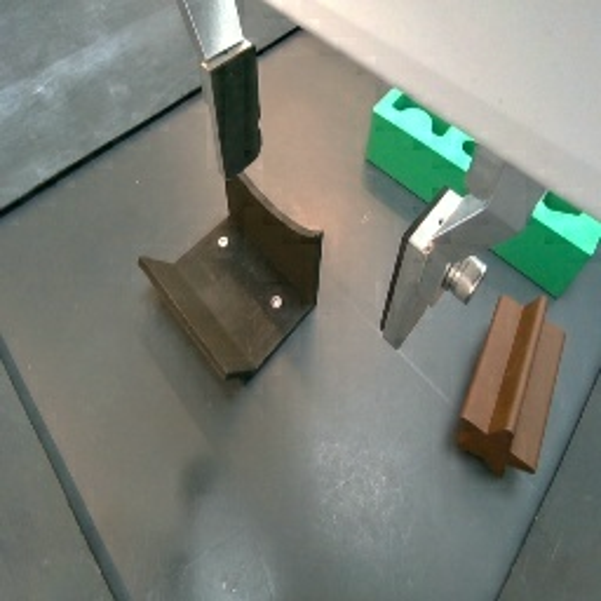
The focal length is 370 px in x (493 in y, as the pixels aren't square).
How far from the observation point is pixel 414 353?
1.057ft

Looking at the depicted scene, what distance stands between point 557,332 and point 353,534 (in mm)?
203

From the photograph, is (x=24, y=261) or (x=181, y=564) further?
(x=24, y=261)

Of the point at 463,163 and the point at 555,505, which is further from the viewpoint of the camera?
the point at 463,163

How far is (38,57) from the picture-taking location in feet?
1.30

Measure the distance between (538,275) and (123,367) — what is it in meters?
0.39

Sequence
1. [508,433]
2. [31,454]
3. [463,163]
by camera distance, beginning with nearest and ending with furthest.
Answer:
[508,433]
[31,454]
[463,163]

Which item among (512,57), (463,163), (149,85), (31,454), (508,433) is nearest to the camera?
(512,57)

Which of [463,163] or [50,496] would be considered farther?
[463,163]

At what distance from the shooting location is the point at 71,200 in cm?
39.6

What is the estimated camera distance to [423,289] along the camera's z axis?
0.384 ft

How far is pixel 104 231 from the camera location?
37.8 centimetres

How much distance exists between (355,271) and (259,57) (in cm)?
31.6

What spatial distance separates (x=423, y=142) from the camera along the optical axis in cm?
37.2

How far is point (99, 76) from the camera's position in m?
0.42

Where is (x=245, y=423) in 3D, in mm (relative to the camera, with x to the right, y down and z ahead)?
(-39, 74, 292)

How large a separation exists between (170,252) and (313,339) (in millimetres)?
160

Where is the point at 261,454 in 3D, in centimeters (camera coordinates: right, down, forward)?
(-2.5, 8.9, 28.2)

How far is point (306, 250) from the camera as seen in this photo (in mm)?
299

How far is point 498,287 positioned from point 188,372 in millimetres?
298

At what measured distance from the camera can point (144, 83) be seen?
0.45m

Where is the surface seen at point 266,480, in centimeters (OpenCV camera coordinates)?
(-2.0, 10.1, 27.4)

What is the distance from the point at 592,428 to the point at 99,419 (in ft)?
1.26
